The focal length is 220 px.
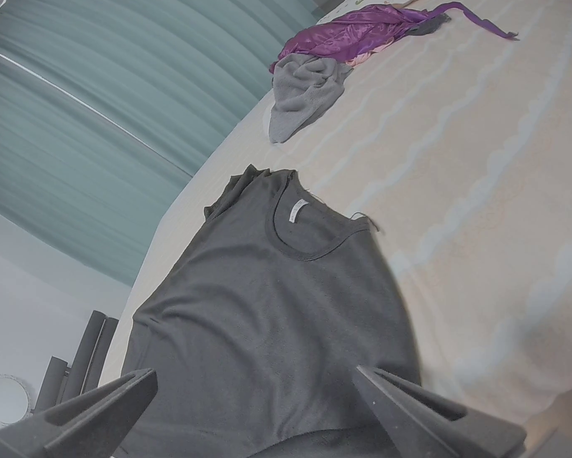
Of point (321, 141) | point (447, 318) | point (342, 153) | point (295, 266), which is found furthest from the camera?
point (321, 141)

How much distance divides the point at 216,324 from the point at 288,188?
0.212m

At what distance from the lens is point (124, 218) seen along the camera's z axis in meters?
1.727

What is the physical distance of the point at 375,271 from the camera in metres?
0.151

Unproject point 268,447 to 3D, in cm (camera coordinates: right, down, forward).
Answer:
(-0.7, 15.9, 11.1)

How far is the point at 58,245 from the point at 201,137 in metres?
1.991

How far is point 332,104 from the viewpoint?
0.392 metres

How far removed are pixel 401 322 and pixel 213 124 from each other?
175.6 centimetres

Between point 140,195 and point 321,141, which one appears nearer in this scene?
point 321,141

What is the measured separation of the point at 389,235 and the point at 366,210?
0.039 metres

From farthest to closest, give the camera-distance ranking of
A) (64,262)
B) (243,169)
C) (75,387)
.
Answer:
1. (64,262)
2. (75,387)
3. (243,169)

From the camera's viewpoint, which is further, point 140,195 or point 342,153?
point 140,195

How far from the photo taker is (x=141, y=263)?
2.033 meters

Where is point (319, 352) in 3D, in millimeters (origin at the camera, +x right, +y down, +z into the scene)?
(26, 86, 139)

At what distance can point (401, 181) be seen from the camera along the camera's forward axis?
19.0cm

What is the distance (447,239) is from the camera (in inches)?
5.29

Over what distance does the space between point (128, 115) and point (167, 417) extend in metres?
1.855

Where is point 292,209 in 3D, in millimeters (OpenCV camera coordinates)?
(9, -24, 274)

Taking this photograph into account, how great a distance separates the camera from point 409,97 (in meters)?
0.248

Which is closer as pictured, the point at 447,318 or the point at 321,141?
the point at 447,318

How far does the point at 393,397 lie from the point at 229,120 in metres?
1.787

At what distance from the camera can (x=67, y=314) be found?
1.378 metres

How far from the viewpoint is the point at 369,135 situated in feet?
0.858
